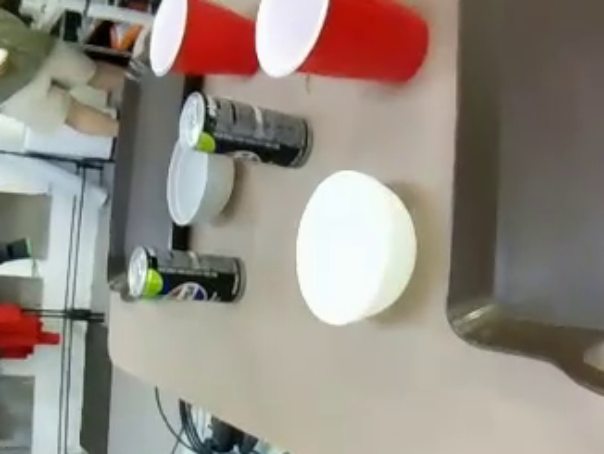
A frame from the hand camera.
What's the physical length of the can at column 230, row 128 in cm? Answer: 12.3 centimetres.
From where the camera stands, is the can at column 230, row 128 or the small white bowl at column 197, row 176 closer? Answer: The can.
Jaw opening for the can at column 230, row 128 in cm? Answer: 4.8 centimetres.
